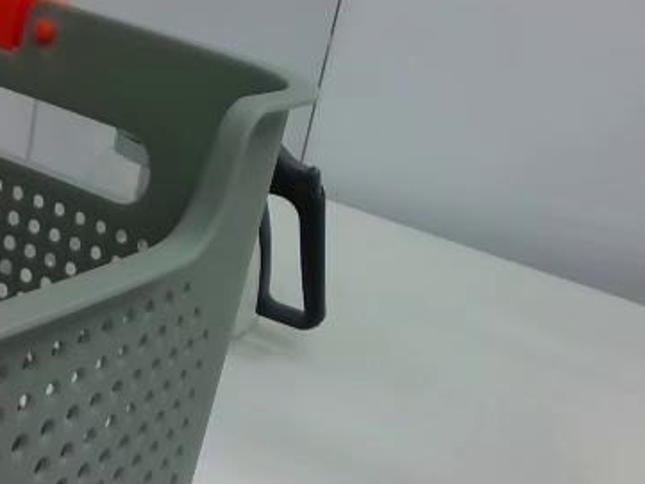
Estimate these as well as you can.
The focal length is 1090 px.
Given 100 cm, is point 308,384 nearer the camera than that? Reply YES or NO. YES
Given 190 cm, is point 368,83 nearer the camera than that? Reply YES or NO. YES
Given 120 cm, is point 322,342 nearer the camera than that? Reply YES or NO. YES
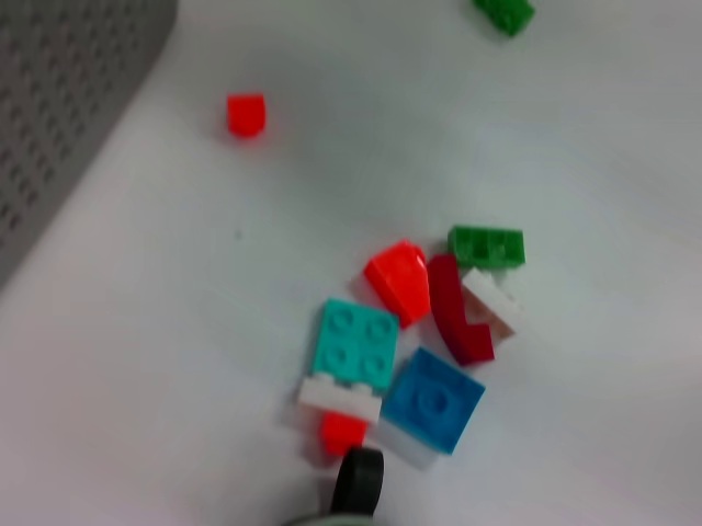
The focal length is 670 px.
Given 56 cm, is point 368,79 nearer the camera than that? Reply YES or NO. YES
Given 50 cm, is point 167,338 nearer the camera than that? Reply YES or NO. YES
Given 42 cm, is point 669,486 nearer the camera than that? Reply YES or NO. YES
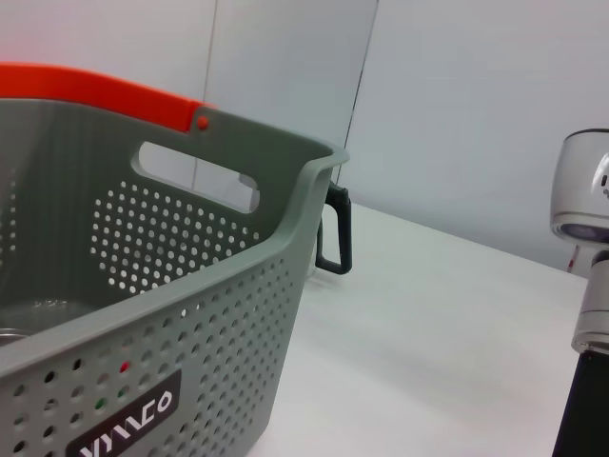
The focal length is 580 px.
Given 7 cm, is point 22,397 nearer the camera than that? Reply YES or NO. NO
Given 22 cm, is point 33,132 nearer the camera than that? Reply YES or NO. NO
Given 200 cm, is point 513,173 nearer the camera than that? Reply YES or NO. YES
